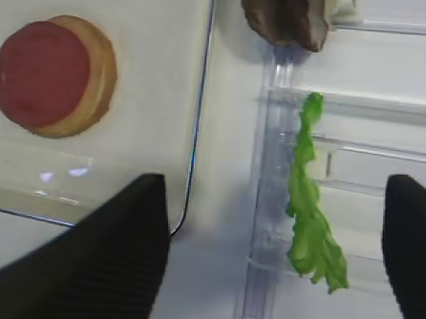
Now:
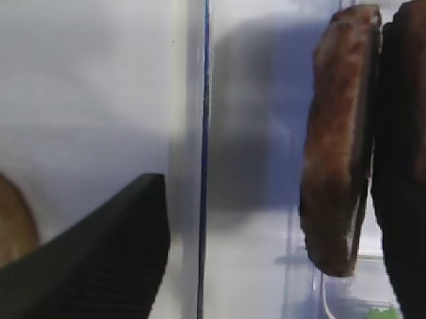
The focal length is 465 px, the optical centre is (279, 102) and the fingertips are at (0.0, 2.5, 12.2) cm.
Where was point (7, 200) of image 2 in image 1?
[104, 43]
